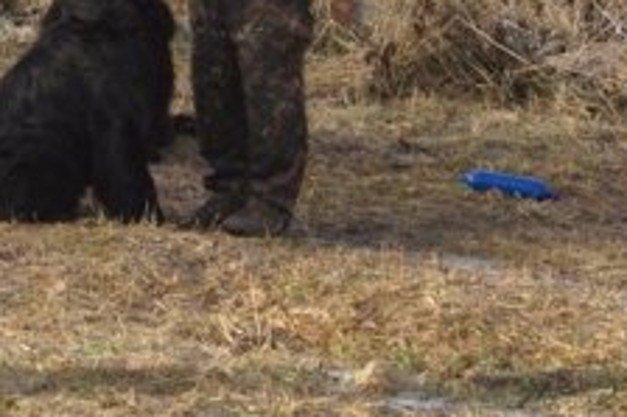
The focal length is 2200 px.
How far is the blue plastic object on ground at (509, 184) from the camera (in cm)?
873.4
